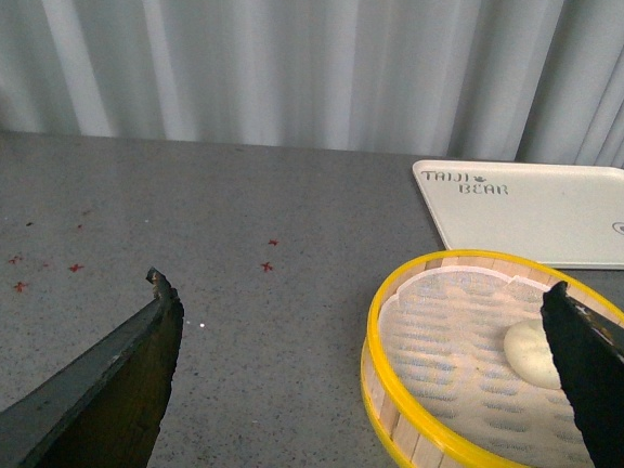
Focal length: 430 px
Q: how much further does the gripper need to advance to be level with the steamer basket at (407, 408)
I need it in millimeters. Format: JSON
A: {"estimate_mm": 99}
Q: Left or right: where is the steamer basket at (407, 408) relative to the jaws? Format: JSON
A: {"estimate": "right"}
